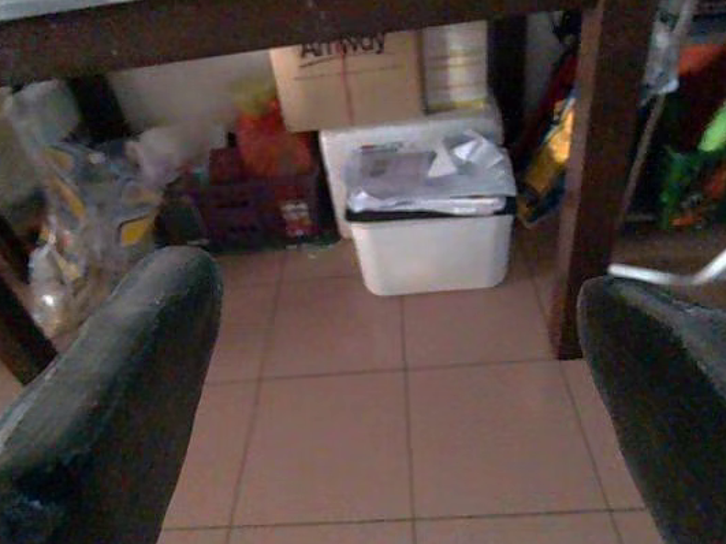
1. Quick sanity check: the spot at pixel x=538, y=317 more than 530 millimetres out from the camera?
Yes
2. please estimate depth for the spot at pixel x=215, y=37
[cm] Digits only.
62.4
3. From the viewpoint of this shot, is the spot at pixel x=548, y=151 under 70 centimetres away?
No
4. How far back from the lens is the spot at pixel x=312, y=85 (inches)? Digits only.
43.3
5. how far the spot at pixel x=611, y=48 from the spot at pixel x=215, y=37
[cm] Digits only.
45.6
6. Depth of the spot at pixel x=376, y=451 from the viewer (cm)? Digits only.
91.5
